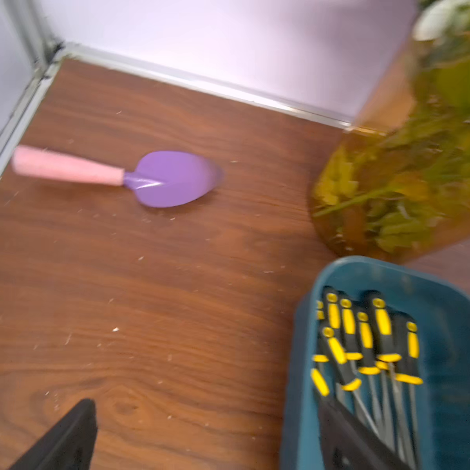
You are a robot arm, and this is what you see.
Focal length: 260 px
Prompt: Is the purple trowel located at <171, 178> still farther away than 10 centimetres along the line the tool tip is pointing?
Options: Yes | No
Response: Yes

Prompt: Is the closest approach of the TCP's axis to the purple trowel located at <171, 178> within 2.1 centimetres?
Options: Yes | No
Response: No

